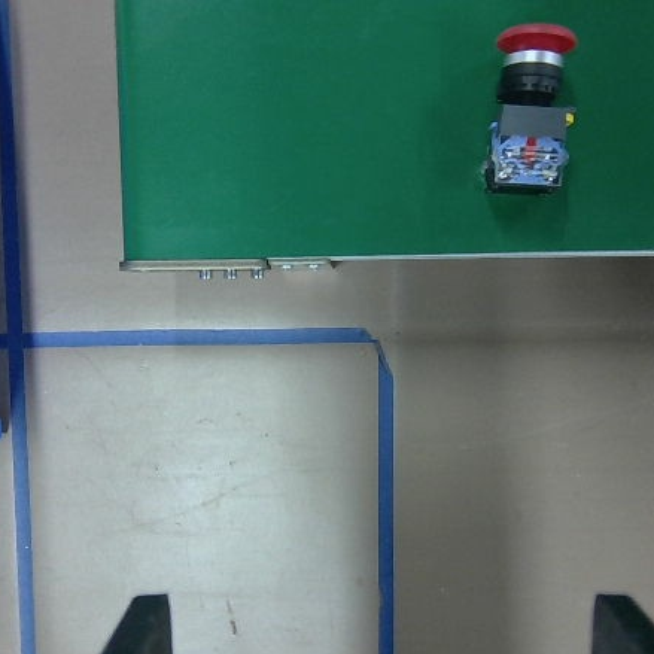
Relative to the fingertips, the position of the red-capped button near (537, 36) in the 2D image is higher.
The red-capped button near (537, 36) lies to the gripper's right.
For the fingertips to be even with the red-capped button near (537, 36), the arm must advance 8.1 inches.
